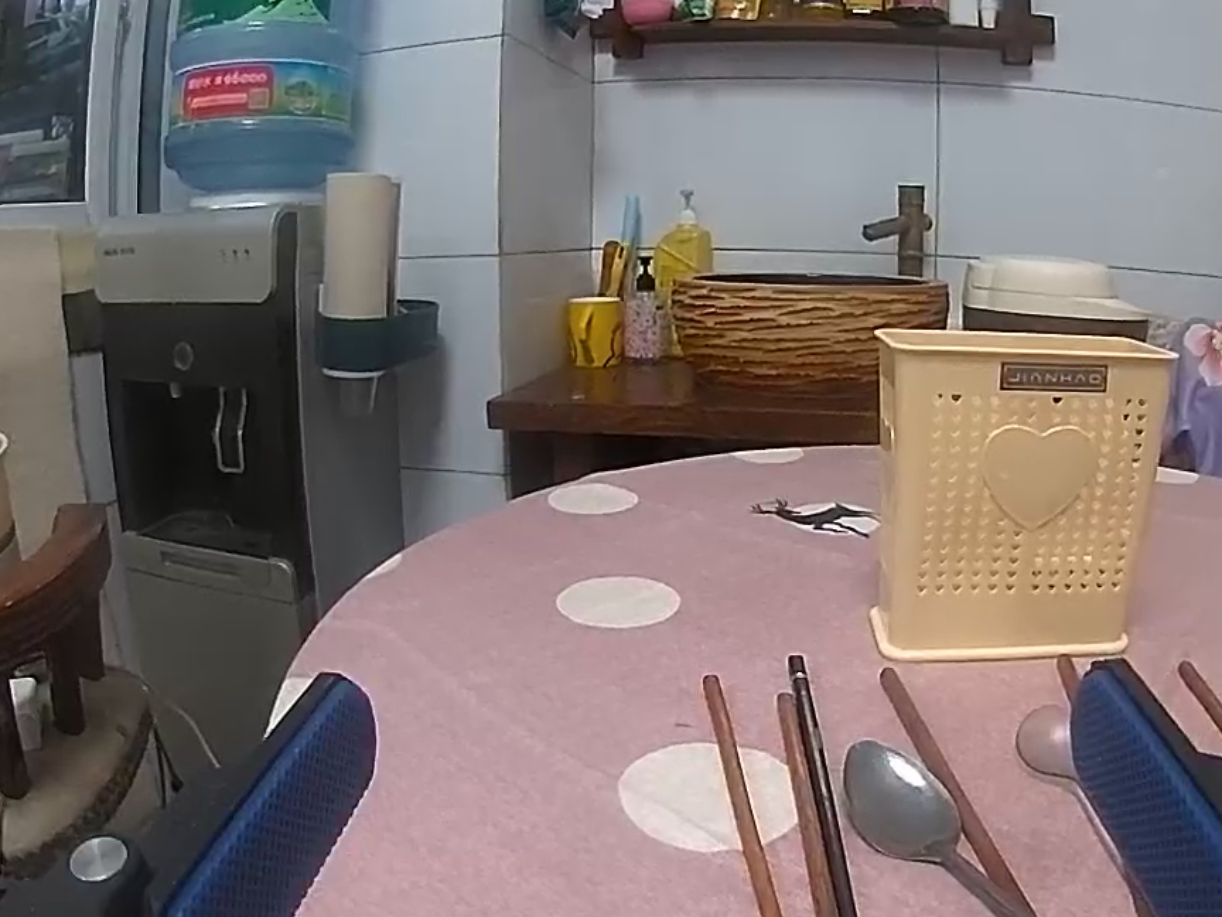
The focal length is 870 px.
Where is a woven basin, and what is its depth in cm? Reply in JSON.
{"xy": [747, 329], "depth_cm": 106.6}
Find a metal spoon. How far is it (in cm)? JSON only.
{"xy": [904, 814], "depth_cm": 27.2}
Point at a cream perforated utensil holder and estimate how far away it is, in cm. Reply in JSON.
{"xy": [1021, 443], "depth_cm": 38.1}
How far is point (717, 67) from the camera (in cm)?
140.1
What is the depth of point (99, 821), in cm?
41.0
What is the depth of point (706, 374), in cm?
116.7
